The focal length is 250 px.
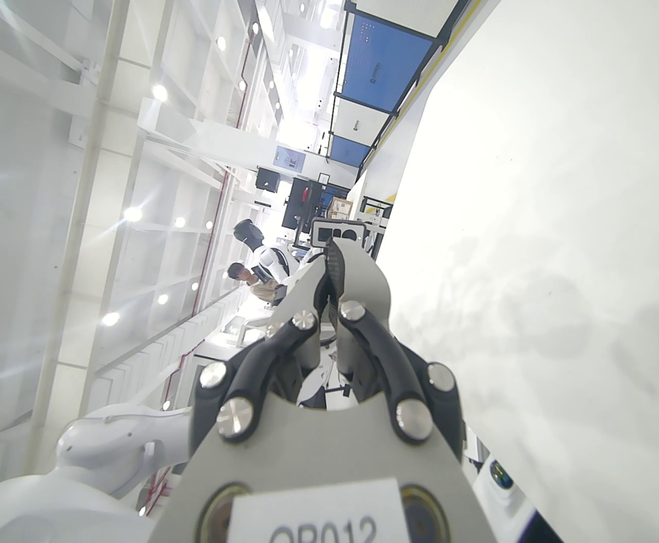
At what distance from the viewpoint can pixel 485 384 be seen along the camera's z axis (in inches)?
8.30

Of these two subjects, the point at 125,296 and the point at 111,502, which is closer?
the point at 111,502

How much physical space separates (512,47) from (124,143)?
4804mm

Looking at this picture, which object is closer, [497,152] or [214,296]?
[497,152]

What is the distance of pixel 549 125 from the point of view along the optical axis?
0.731ft

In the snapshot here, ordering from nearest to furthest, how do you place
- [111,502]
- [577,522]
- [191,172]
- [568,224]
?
[577,522], [568,224], [111,502], [191,172]

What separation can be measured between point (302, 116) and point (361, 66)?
330.7cm

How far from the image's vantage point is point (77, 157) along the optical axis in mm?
3172

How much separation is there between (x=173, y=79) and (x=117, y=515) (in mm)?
5579

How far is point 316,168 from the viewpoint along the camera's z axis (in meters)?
5.474

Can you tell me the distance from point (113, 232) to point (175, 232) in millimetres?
1547

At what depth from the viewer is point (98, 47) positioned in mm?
3058

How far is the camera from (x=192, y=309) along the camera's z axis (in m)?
6.068

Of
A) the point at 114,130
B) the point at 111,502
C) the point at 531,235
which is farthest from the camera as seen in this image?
the point at 114,130

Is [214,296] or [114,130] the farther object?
[214,296]

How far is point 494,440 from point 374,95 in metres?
4.076

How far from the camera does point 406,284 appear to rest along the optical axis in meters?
0.432

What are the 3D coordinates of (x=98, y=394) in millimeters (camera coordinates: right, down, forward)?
(-3983, 2304, 3836)

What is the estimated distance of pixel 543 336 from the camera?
176 millimetres

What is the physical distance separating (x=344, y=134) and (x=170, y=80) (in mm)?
3240

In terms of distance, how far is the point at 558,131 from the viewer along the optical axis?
0.212m

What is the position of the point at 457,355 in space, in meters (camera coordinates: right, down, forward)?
(0.137, 0.106, 0.255)

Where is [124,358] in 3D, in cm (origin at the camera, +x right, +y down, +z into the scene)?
(-411.9, 197.3, 448.5)
